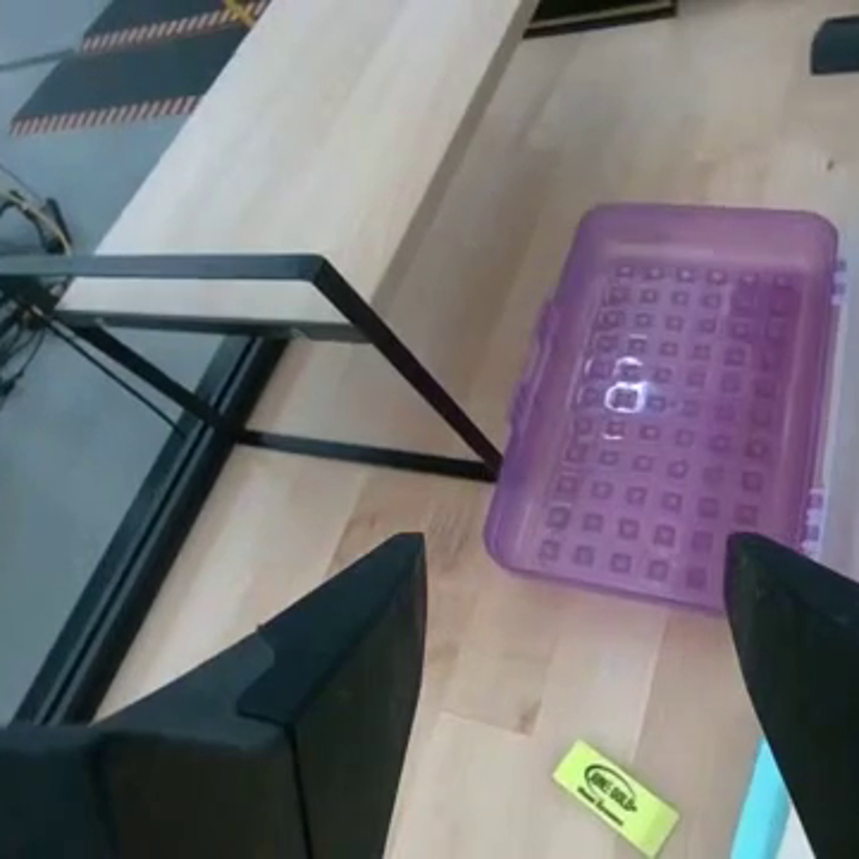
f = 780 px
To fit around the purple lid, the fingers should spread 6.0 in.
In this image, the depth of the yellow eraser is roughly 12.0 in.
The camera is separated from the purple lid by 15.2 in.
